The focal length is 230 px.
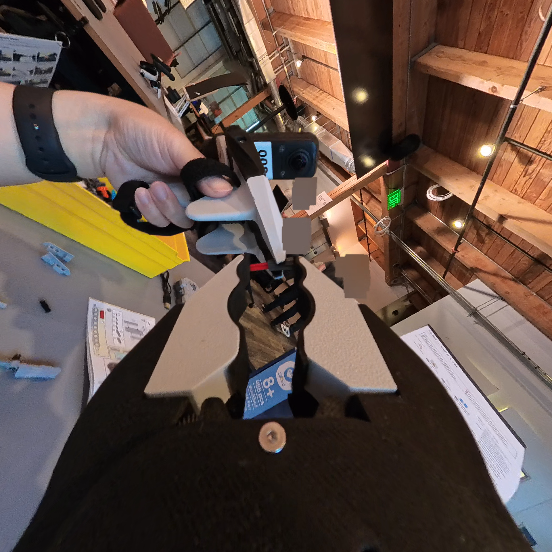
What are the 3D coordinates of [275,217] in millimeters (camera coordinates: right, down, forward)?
(0, -37, 147)

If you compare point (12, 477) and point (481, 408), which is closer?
point (12, 477)

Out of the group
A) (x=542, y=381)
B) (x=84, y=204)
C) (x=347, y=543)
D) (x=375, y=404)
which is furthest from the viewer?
(x=542, y=381)

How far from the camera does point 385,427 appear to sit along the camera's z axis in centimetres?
5.5

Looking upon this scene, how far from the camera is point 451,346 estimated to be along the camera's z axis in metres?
3.822

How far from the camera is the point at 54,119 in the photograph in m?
0.166

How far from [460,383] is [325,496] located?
2.111 feet

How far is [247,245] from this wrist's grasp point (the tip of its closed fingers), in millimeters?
33

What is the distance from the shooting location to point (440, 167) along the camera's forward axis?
10.517 ft

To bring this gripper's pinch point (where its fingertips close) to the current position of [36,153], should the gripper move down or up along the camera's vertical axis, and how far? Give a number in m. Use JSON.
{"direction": "up", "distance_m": 0.076}

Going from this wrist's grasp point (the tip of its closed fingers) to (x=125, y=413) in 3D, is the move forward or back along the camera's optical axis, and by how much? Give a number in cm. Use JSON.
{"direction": "back", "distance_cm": 9.5}

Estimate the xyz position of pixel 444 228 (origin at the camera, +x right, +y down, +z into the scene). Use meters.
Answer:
(2.955, -0.827, 4.051)

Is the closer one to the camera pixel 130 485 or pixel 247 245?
pixel 130 485

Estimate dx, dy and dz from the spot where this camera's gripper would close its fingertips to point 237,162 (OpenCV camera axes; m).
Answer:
(-0.027, -0.070, 0.015)

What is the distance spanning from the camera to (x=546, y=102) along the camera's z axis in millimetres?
1742

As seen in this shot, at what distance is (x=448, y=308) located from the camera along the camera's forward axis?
4.094 m

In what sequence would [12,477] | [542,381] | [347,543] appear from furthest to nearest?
1. [542,381]
2. [12,477]
3. [347,543]

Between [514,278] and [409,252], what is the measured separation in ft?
4.930

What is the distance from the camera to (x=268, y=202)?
0.490 ft

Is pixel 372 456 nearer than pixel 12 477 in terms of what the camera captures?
Yes

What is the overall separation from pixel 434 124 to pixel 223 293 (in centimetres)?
424.1

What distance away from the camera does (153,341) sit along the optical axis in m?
0.078

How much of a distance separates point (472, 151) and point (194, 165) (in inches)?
154.25

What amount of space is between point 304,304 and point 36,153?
22.3cm

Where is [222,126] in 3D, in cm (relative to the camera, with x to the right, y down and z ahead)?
(-95.7, -267.9, 415.5)

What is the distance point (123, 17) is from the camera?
177.8cm

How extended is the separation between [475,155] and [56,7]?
393.4 cm
